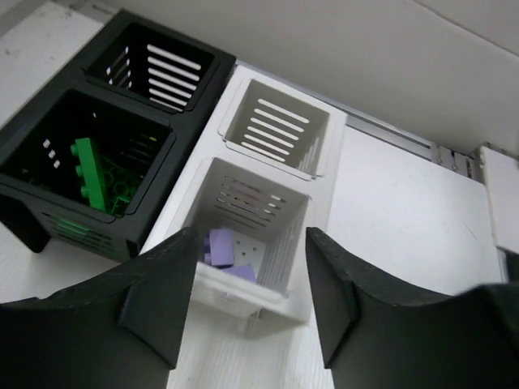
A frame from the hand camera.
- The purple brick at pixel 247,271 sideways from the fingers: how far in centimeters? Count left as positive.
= 0.6
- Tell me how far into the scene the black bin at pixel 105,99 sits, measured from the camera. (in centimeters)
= 22.1
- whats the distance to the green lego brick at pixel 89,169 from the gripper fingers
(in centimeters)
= 15.5
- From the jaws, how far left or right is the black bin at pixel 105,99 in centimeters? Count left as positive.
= 10.3
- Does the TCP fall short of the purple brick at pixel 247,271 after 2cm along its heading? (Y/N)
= Y
